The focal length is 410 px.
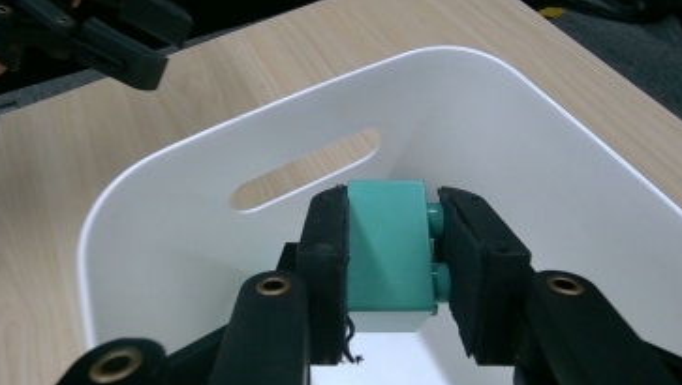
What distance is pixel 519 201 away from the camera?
201 mm

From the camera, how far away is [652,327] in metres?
0.158

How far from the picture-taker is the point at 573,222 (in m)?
0.174

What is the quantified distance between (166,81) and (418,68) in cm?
29.2

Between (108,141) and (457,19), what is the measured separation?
35.6 centimetres

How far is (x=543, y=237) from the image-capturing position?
19.7 centimetres

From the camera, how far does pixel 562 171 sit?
0.551ft

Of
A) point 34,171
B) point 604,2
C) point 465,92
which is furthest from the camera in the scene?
point 604,2

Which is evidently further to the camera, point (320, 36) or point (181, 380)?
point (320, 36)

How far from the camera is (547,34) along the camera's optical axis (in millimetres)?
406

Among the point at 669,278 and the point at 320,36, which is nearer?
the point at 669,278

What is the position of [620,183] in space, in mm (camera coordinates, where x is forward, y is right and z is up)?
(145, 103, 3)

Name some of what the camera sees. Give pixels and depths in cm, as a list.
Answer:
- teal block (389, 250): 9.4 cm

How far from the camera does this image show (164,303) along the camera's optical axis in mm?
175

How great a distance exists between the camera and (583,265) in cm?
18.0

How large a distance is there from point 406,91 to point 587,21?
1.552 meters

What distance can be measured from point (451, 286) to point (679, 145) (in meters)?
0.354

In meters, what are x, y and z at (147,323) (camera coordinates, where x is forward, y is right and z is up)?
(0.153, -0.071, -0.049)
